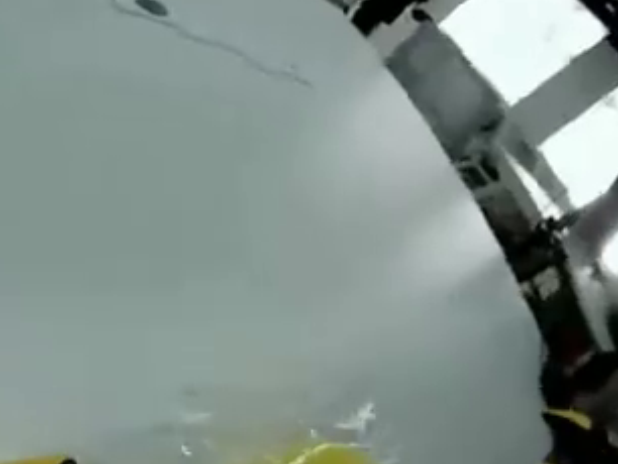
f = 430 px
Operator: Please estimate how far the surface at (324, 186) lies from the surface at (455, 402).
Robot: 244 mm
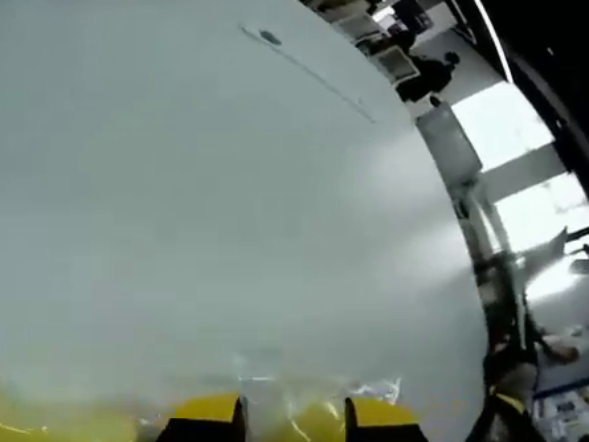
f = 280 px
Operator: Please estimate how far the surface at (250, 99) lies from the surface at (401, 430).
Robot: 258 mm
